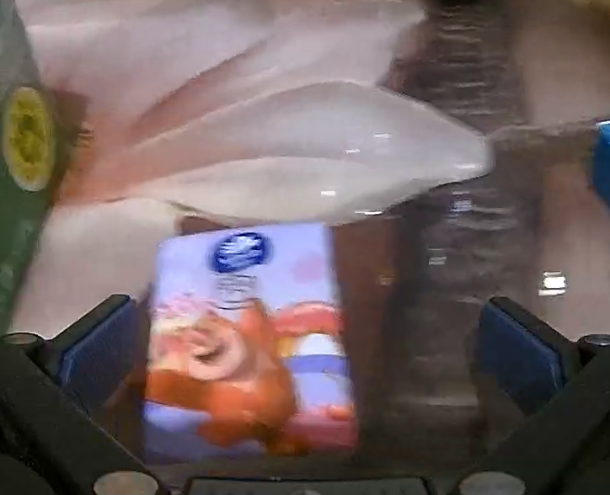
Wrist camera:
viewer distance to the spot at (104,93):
26.6 cm
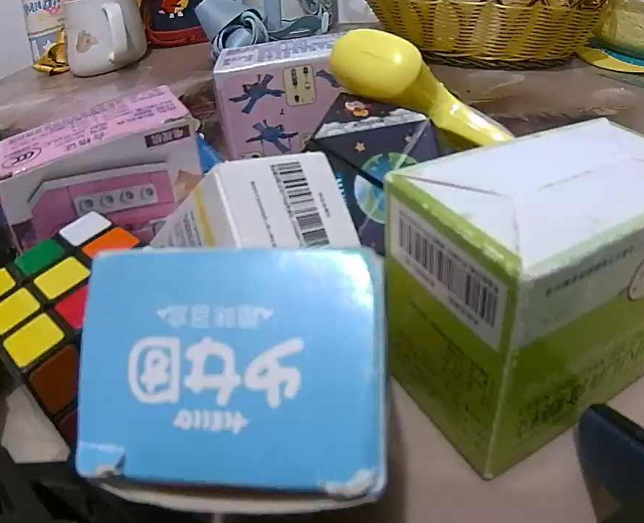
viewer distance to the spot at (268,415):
6.2 cm
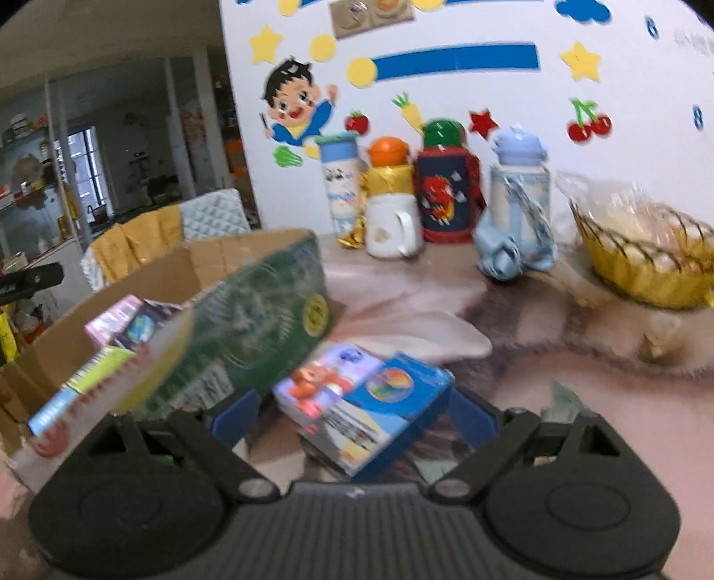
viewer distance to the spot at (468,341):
29.3 cm
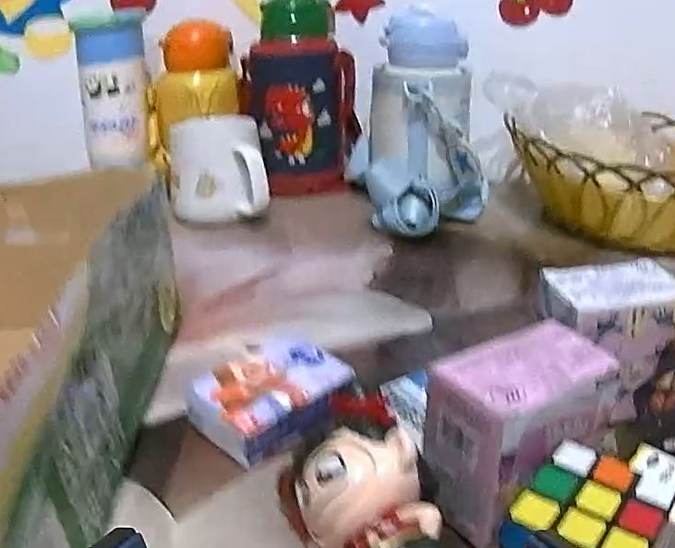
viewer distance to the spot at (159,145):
67.8 cm
